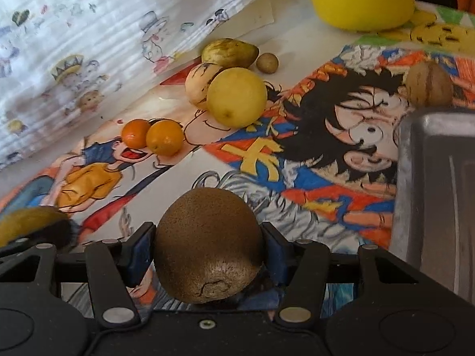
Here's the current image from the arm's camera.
Prompt: Let's figure out how wide the kiwi at <209, 237> is. [mm]
Response: 45 millimeters

Prompt: Estimate depth: the small brown round fruit at <428, 83>. [mm]
Response: 195 millimeters

Prompt: Please determine how far apart the kiwi at <209, 237> and the grey metal tray at <460, 210> are. [mm]
Response: 155 millimeters

